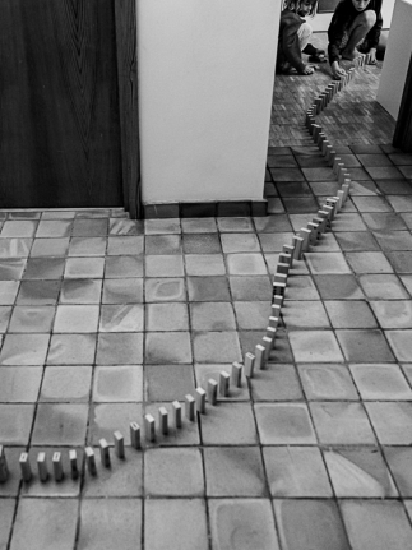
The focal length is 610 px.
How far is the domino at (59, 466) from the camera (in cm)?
188.3
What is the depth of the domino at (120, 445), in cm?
194.9
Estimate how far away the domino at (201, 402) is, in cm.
210.3
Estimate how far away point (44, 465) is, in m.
1.896
